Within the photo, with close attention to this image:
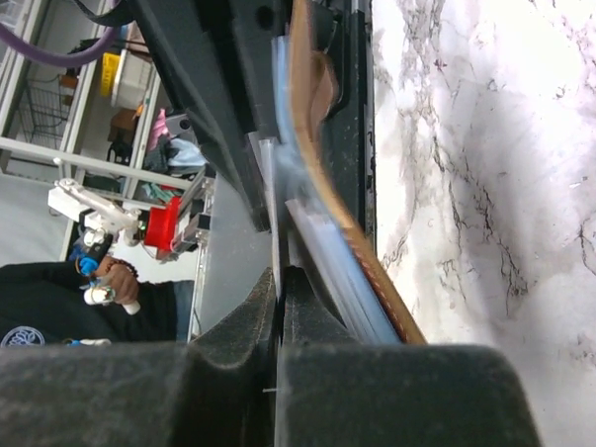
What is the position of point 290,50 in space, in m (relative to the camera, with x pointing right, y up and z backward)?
(-0.003, 0.061, -0.137)

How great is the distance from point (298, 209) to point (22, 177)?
261.5 cm

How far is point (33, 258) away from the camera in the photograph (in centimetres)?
224.6

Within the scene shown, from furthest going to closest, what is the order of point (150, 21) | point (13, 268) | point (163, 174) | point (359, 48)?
point (163, 174) > point (13, 268) > point (359, 48) > point (150, 21)

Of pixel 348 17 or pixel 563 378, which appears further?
pixel 348 17

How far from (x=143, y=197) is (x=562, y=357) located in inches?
89.85

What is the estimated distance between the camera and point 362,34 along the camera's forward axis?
0.407 metres

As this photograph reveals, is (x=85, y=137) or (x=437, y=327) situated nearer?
(x=437, y=327)

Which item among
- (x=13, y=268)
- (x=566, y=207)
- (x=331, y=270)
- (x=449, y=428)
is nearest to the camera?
(x=449, y=428)

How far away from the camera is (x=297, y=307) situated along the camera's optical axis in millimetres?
101

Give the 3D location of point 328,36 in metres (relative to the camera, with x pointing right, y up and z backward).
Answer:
(0.033, 0.201, -0.414)

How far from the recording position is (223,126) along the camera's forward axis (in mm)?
152

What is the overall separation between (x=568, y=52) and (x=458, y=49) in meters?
0.083

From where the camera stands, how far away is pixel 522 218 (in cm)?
20.0

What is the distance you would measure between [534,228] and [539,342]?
0.182 ft

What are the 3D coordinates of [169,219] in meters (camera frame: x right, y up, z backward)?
(-0.349, 0.012, -1.055)

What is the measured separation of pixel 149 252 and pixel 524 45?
106.7 cm

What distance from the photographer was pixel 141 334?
1.045 meters

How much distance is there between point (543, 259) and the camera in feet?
0.610

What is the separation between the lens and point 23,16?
1907 millimetres

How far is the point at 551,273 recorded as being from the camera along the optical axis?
182 mm

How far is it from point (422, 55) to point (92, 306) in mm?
1067

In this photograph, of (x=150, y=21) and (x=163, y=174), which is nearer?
(x=150, y=21)
